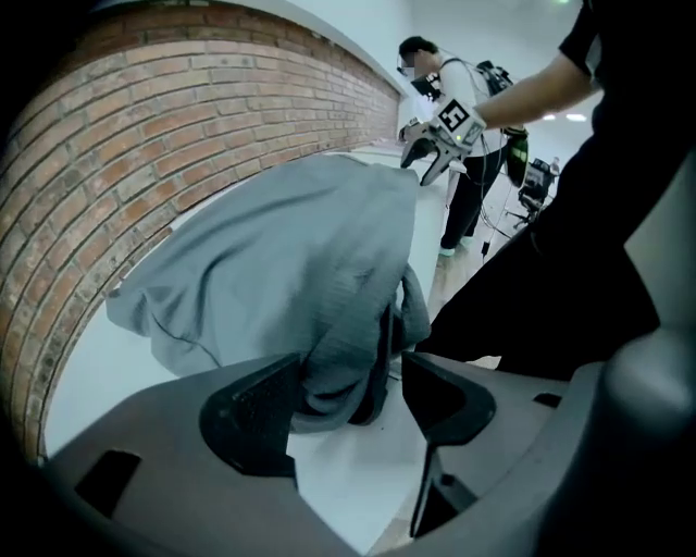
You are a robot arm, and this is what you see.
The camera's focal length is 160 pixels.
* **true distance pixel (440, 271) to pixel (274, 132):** 138.8 cm.
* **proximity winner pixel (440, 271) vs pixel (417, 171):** Pixel (417, 171).
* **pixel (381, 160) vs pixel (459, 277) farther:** Pixel (459, 277).
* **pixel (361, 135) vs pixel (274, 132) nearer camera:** Pixel (274, 132).
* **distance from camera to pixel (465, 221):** 107.6 cm.
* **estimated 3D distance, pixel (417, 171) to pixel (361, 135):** 109.0 cm.
